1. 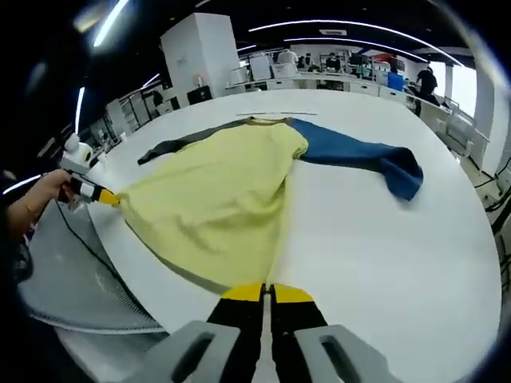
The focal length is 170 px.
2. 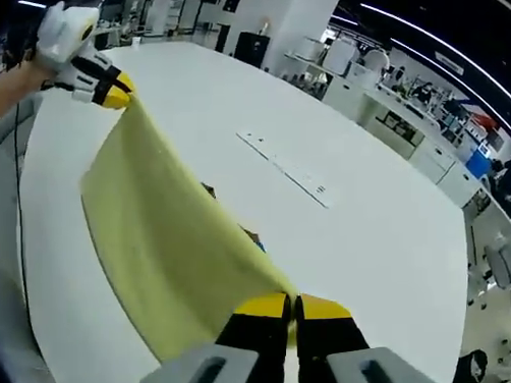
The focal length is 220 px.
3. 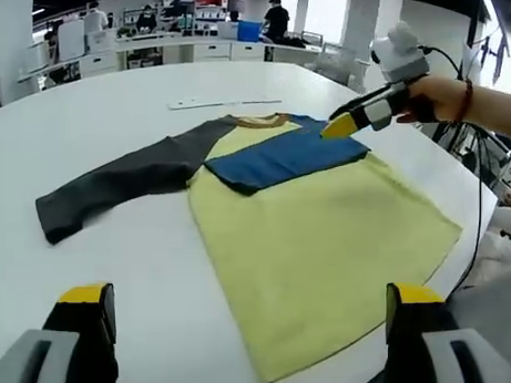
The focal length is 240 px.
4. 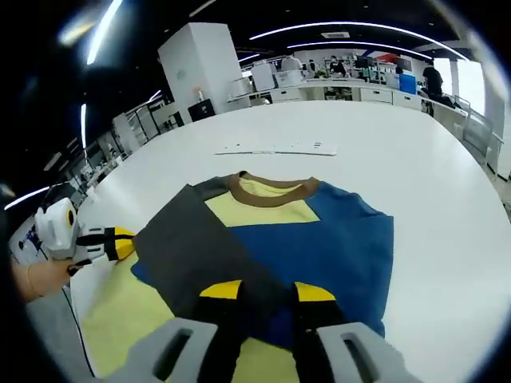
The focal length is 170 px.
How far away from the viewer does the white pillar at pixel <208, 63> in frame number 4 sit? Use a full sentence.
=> The white pillar at pixel <208, 63> in frame number 4 has a depth from the camera of 187.3 cm.
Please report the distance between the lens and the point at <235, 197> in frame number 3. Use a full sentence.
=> In camera coordinates, the point at <235, 197> in frame number 3 has a depth of 28.7 cm.
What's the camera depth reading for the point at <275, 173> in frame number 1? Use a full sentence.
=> The point at <275, 173> in frame number 1 sits 23.3 cm from the camera.
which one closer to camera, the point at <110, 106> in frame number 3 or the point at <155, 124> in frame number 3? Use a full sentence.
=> Out of the point at <110, 106> in frame number 3 and the point at <155, 124> in frame number 3, closest to the camera is the point at <155, 124> in frame number 3.
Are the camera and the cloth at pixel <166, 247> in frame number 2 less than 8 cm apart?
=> no
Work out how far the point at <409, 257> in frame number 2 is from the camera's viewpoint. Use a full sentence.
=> The point at <409, 257> in frame number 2 is at a depth of 36.2 cm.
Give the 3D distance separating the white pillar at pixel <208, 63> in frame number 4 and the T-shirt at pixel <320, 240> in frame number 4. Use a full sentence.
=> The distance of the white pillar at pixel <208, 63> in frame number 4 from the T-shirt at pixel <320, 240> in frame number 4 is about 299.6 cm.
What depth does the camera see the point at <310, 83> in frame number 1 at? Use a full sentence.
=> The photo places the point at <310, 83> in frame number 1 at a depth of 343.8 cm.
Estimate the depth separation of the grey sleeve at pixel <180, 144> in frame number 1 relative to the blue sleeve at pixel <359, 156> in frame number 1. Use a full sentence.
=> From the camera, the grey sleeve at pixel <180, 144> in frame number 1 is more distant than the blue sleeve at pixel <359, 156> in frame number 1 by 19.5 cm.
